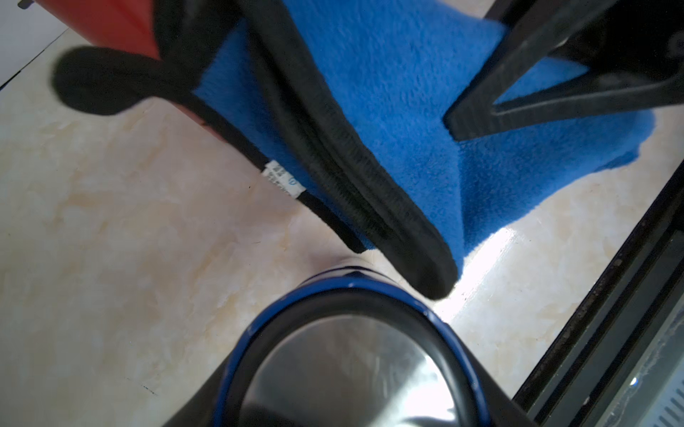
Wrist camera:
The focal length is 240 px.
Prompt: What is the distance between the surface at [120, 341] and the surface at [230, 279], measured point to point? No need to be exact.
Response: I'd say 14 centimetres.

Prompt: Give the depth of the surface at [186, 394] relative to the camera. No need to be exact.
Response: Looks like 26 centimetres.

Prompt: Using depth, how far is the surface at [407, 119] from the surface at [466, 131]? No need to be exact.
Response: Looks like 2 centimetres.

Prompt: Checking: how far is the surface at [466, 131] from my camera right now? No need to be exact.
Response: The surface at [466, 131] sits about 9 centimetres away.

Prompt: Tell me the distance between the surface at [186, 394] and the surface at [584, 347]. No need to be exact.
Response: They're about 44 centimetres apart.

Prompt: The surface at [120, 341] — depth? No need to be exact.
Response: The camera is 27 centimetres from the surface at [120, 341].

Prompt: What is the distance between the camera and the surface at [467, 232]? No need to be exact.
Response: The surface at [467, 232] sits about 10 centimetres away.

